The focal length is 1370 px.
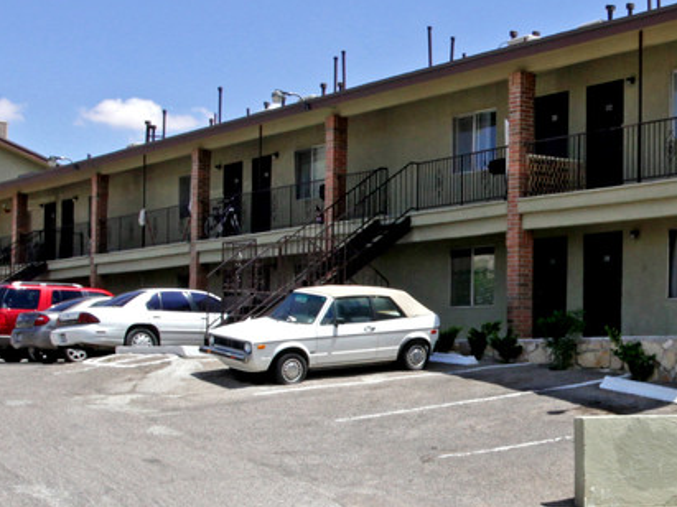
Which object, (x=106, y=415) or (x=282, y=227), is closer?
(x=106, y=415)

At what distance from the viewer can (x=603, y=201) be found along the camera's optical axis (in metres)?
22.3

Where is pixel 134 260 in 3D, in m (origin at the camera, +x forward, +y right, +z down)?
(38.85, -5.47, 0.18)

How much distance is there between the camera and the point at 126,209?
43007 mm

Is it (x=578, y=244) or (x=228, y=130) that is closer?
(x=578, y=244)

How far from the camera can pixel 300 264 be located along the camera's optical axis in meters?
31.7

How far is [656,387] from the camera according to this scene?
64.3 feet

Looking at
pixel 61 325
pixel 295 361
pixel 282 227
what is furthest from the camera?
pixel 282 227

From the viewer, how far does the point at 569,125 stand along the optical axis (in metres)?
25.3

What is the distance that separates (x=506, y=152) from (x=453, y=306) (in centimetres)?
403

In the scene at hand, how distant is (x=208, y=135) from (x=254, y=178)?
169cm

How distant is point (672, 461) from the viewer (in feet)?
44.0

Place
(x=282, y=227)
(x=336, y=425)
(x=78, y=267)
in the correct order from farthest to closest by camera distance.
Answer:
(x=78, y=267), (x=282, y=227), (x=336, y=425)

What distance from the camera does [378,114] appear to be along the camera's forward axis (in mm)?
30893

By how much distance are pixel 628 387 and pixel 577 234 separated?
540cm

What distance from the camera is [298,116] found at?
31437 millimetres

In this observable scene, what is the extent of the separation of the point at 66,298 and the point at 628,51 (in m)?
12.4

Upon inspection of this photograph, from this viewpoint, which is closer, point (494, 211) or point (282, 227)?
point (494, 211)

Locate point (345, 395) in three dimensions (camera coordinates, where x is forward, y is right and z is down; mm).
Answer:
(21012, 126, 2141)

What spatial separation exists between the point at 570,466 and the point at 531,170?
32.0 ft

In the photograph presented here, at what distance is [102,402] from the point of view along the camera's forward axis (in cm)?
2078

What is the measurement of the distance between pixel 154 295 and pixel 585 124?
9341 millimetres

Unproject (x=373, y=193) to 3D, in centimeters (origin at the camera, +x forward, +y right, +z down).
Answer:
(2951, 76, -128)
